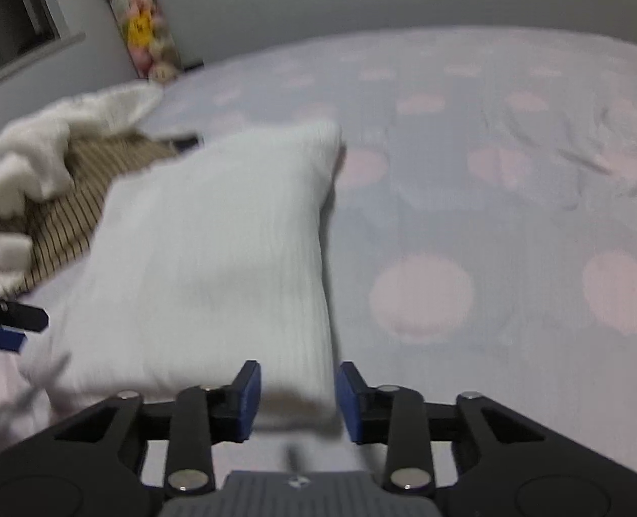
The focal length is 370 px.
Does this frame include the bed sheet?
yes
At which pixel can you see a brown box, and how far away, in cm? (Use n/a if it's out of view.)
n/a
